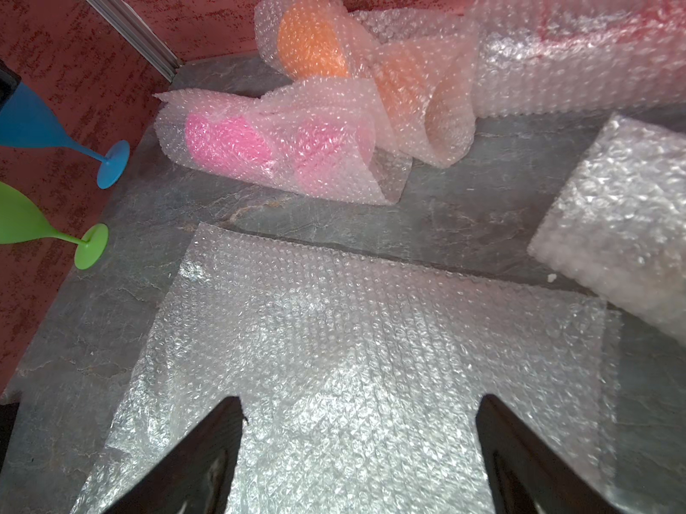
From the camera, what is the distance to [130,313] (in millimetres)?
397

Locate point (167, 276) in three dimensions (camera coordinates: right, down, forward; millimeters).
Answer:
(-232, 24, 394)

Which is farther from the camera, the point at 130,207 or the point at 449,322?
the point at 130,207

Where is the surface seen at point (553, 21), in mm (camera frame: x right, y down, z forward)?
(153, -160, 201)

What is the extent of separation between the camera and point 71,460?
0.351 m

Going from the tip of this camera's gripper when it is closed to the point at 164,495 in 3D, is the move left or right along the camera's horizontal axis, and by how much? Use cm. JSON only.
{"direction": "left", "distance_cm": 4.1}

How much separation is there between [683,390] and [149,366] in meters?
0.468

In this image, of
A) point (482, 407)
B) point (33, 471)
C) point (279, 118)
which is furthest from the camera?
point (33, 471)

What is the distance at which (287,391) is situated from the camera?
0.269 metres

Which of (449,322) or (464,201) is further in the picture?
(464,201)

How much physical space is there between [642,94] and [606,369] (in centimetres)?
19.1

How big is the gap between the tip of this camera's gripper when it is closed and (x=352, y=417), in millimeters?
161

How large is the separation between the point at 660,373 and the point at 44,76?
83.3 cm

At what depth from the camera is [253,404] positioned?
0.278m

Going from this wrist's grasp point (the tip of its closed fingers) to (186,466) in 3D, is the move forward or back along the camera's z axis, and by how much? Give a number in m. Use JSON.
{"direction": "back", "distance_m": 0.027}

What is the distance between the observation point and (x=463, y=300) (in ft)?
0.779

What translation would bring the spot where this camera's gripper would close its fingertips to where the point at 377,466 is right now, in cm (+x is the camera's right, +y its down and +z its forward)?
(2.2, 10.0, 12.6)

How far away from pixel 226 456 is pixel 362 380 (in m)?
0.172

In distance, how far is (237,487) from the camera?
259 millimetres

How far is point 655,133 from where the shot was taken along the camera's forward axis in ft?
0.442

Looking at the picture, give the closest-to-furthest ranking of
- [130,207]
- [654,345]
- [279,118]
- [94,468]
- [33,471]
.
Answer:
[654,345]
[279,118]
[94,468]
[33,471]
[130,207]

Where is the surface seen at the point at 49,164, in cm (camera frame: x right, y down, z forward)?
(-50.2, -14.8, 51.1)

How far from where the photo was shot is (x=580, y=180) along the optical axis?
0.155m

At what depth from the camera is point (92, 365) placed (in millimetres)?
392

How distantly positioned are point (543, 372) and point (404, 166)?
205 mm

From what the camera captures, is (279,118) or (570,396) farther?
(279,118)

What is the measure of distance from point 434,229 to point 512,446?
211 mm
